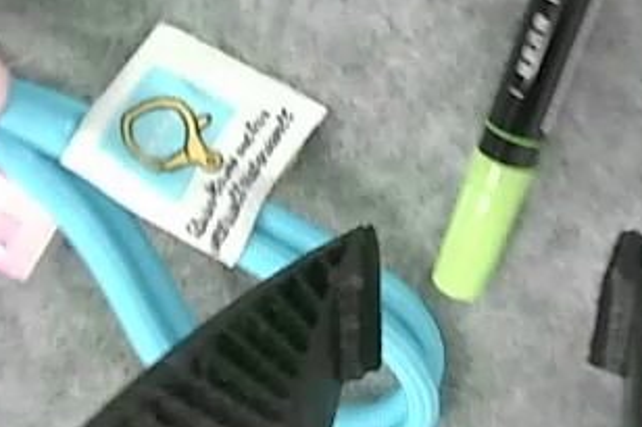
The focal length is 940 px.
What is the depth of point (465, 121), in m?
0.16
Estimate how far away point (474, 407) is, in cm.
17.3
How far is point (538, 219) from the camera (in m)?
0.16
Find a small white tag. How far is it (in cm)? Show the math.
Position in the image: (192, 134)
Opposite edges: (109, 87), (272, 185)
Size in pixels = sqrt((272 - 109)^2 + (185 - 87)^2) = 190 px
Physical size ≈ 3.0 cm
Distance = focal length * physical size / size in pixels = 940 * 3.0 / 190 = 14.8 cm
